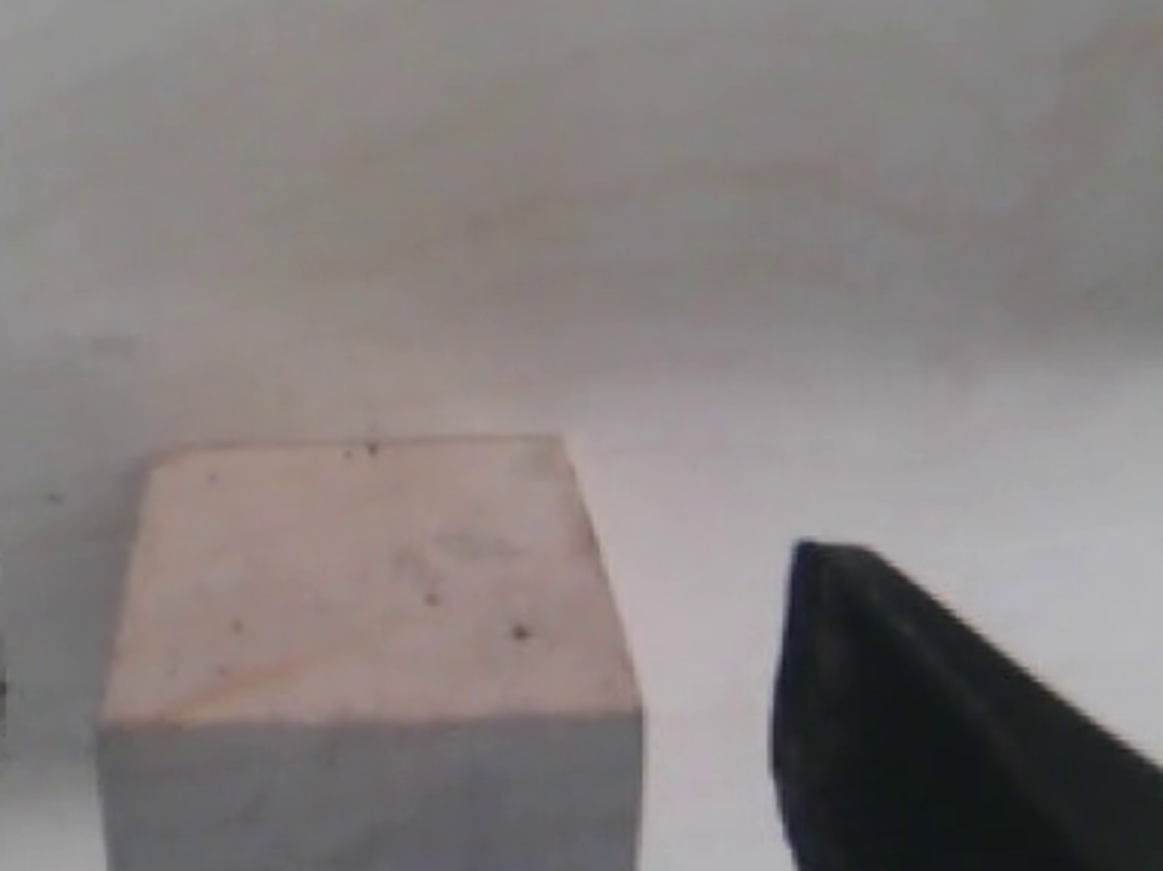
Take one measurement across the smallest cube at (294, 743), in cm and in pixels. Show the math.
True span ≈ 3.9 cm
Edge pixels: (101, 743), (640, 743)
Apparent span = 640 - 101 = 539 px
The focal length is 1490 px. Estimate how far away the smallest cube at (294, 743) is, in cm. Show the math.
Depth = focal length * true span / apparent span = 1490 * 3.9 / 539 = 10.8 cm
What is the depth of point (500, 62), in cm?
12.9
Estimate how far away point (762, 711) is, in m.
0.159
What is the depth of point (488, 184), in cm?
13.4
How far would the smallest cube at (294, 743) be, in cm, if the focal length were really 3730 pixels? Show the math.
Depth = focal length * true span / apparent span = 3730 * 3.9 / 539 = 27.0 cm
